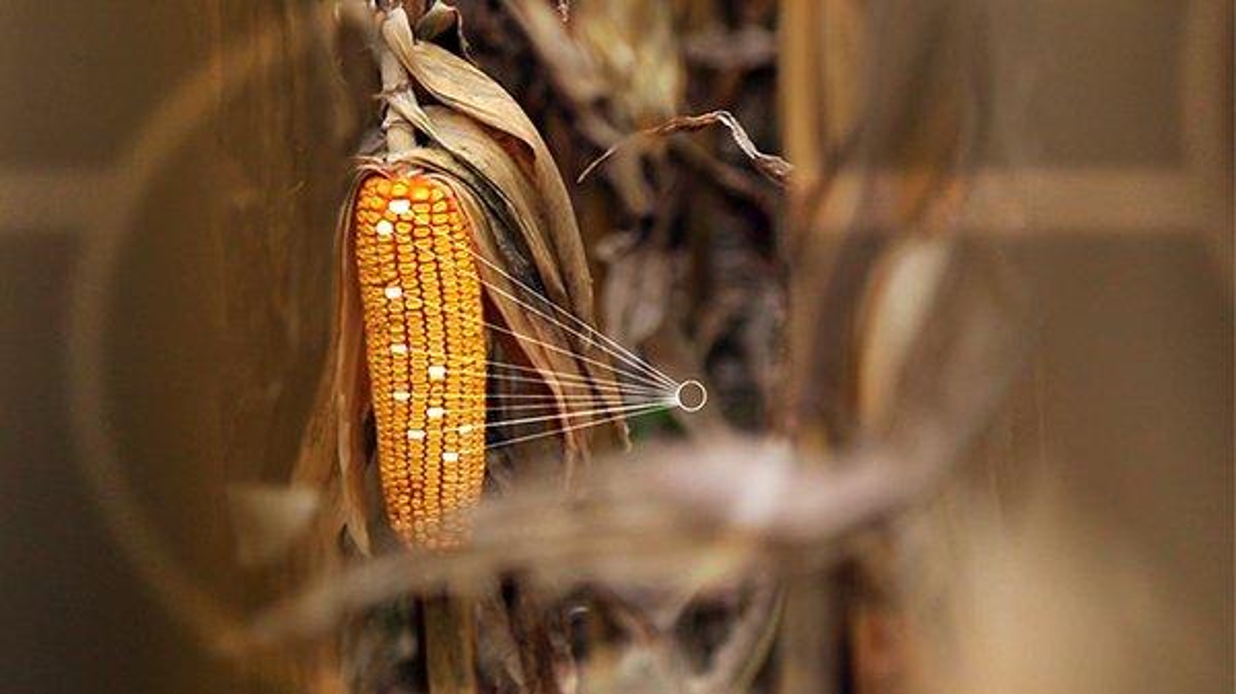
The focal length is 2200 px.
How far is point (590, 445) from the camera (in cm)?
105.6
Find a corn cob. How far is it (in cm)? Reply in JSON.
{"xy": [423, 351], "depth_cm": 104.4}
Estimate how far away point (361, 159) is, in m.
1.046
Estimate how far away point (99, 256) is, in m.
1.084
